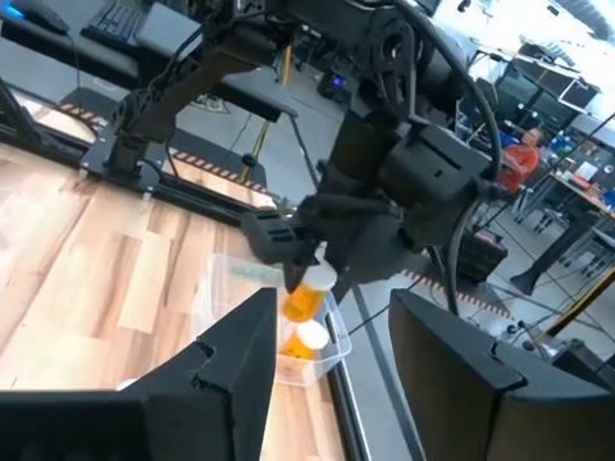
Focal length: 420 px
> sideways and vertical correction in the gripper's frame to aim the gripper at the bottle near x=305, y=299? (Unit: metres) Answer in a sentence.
The alignment correction needed for the bottle near x=305, y=299 in the tool frame is 0.004 metres left and 0.180 metres down.
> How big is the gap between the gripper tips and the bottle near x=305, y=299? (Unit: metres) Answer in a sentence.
Measured at the fingertips, my distance to the bottle near x=305, y=299 is 0.366 metres.
